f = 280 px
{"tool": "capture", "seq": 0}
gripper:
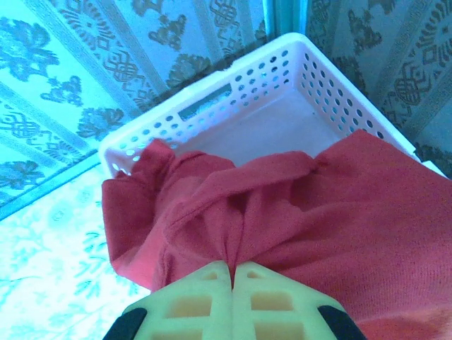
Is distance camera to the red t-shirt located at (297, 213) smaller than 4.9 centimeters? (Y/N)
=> N.
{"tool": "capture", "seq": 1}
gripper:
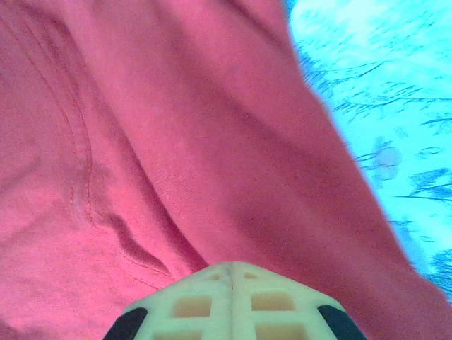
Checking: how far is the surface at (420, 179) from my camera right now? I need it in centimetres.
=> 13.7 centimeters.
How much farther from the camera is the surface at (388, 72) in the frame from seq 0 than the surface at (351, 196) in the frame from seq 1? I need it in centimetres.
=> 12.5 centimeters.
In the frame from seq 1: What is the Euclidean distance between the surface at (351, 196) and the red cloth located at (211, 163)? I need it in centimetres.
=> 6.9 centimeters.
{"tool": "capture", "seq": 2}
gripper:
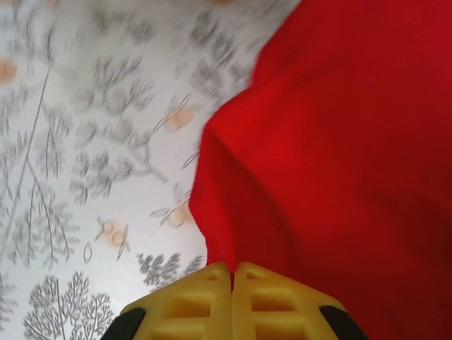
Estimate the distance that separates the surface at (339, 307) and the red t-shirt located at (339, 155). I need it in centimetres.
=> 10.0 centimeters.
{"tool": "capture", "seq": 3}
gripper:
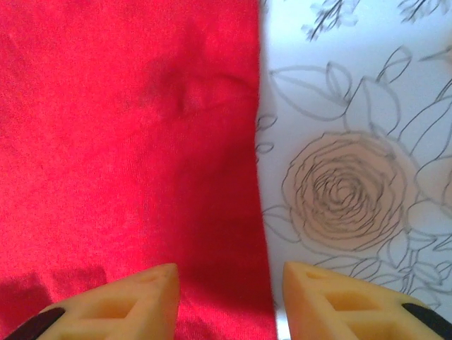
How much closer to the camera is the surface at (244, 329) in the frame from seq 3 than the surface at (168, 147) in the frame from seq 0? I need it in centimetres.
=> 20.4 centimeters.
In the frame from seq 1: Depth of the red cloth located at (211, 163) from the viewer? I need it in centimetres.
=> 13.3 centimeters.
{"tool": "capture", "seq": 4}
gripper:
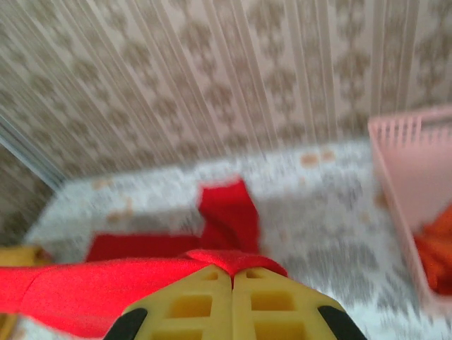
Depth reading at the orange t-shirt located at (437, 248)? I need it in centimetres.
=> 34.1 centimeters.
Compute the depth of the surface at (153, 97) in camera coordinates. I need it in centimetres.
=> 65.7 centimeters.
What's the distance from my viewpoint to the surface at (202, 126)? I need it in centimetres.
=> 70.0 centimeters.
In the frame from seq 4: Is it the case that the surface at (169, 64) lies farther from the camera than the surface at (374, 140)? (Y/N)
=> Y.
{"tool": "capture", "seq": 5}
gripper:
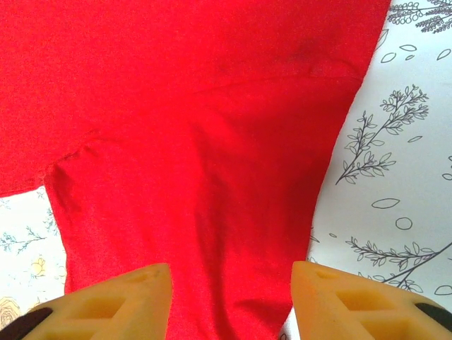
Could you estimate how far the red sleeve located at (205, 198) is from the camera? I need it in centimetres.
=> 15.9 centimeters.
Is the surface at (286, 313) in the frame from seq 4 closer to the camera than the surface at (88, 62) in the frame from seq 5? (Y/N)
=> Y.
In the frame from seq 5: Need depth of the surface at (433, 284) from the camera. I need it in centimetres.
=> 11.6 centimeters.
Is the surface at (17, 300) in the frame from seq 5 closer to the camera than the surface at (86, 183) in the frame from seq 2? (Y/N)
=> N.
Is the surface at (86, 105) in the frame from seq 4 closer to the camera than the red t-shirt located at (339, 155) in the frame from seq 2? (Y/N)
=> N.
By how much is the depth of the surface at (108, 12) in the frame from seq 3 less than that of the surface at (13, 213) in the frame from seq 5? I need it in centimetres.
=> 13.1 centimeters.
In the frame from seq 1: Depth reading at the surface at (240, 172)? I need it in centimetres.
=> 13.2 centimeters.
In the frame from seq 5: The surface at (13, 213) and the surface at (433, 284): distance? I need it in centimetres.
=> 29.0 centimeters.
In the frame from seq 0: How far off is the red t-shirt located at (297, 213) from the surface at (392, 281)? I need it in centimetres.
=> 3.8 centimeters.
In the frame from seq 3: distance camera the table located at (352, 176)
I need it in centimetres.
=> 8.6 centimeters.
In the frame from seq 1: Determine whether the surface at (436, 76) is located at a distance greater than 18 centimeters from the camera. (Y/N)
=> N.
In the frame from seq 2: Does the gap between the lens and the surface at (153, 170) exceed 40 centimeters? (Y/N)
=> N.
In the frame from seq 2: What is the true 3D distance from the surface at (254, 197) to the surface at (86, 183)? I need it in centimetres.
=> 9.8 centimeters.
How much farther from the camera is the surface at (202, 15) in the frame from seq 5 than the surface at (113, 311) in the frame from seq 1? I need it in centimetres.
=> 2.2 centimeters.
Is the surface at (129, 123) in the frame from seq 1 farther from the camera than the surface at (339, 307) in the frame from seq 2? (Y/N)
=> Y.
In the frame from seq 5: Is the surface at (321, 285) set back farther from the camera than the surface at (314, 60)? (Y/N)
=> N.
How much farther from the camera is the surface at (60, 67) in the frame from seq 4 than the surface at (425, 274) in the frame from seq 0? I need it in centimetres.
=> 54.4 centimeters.
